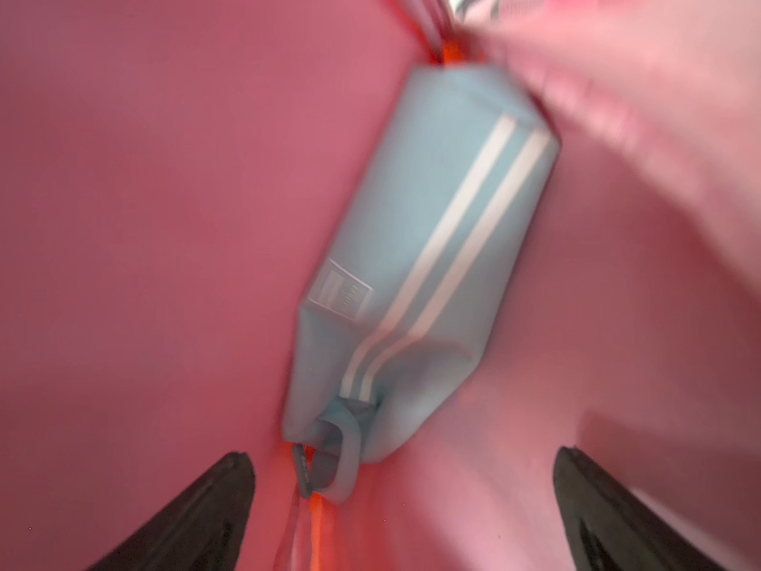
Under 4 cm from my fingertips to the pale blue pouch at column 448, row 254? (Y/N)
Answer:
N
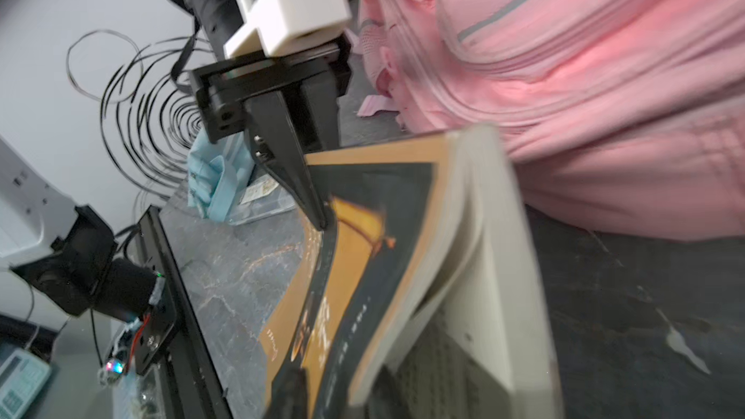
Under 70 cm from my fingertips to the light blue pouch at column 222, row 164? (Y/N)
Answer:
Y
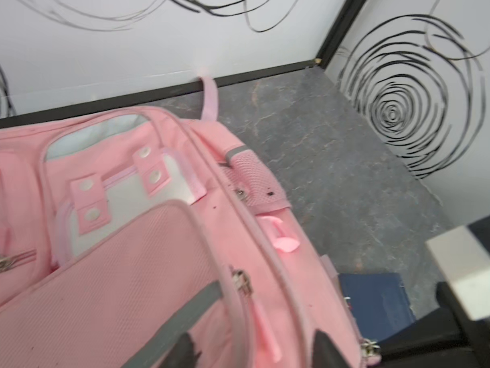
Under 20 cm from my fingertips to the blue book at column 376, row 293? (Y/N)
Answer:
N
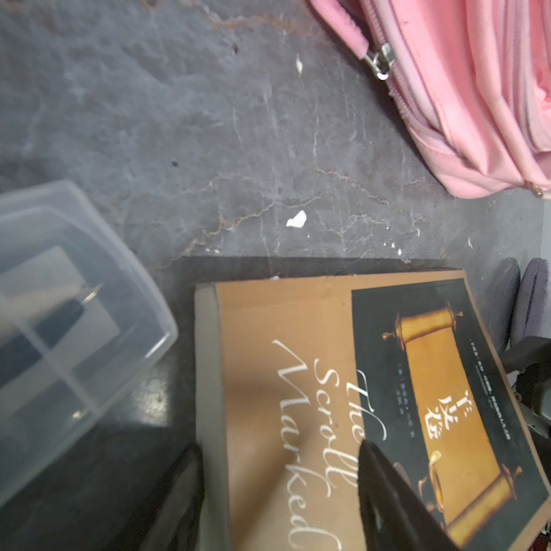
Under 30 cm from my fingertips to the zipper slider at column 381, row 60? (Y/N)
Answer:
Y
